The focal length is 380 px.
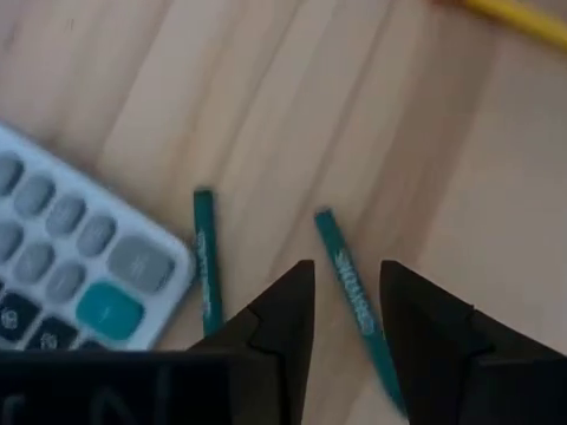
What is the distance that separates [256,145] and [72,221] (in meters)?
0.077

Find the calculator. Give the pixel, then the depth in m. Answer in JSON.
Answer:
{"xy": [33, 248], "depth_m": 0.154}

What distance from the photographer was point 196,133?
17.0 centimetres

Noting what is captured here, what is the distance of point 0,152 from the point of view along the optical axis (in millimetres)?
157

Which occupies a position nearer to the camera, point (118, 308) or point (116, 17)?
point (118, 308)

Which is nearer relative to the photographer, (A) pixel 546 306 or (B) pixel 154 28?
(A) pixel 546 306

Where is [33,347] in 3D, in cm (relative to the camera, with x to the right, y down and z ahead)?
(-9.4, 5.1, 15.3)

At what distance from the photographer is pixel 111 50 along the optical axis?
18.1 centimetres

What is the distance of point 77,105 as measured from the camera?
0.181 metres

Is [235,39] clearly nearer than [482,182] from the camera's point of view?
No

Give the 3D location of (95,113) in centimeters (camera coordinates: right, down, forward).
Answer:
(-8.4, -4.4, 17.9)

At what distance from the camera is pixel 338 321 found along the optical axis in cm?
15.2

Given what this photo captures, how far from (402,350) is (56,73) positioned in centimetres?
19.0

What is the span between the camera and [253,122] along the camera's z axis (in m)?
0.166

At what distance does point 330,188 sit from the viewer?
158 millimetres

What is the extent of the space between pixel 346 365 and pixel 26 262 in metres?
0.130

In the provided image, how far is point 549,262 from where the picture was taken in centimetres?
14.0
